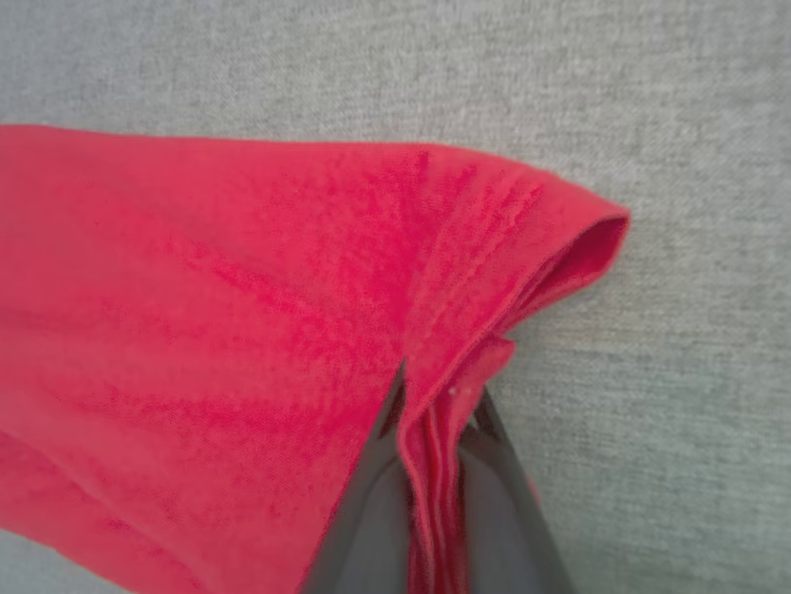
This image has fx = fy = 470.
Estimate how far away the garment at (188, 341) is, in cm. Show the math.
Real span ~ 13.6 cm
Edge pixels: (141, 593), (226, 140)
Span in the image = sqrt((226 - 141)**2 + (593 - 140)**2) = 461 px
Depth = focal length * real span / span in the image = 470 * 13.6 / 461 = 13.9 cm
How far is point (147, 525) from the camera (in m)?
0.13
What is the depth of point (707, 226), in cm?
8.8
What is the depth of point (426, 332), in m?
0.10
